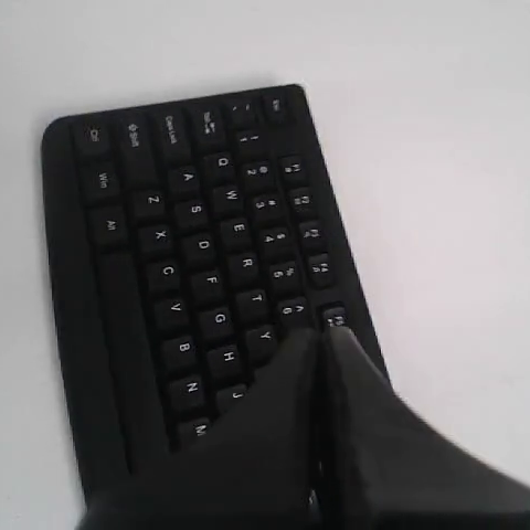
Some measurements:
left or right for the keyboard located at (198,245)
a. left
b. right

a. left

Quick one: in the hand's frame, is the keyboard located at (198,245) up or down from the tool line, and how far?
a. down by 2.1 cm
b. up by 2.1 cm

a. down by 2.1 cm

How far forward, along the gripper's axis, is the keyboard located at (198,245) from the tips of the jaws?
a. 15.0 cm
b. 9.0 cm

a. 15.0 cm

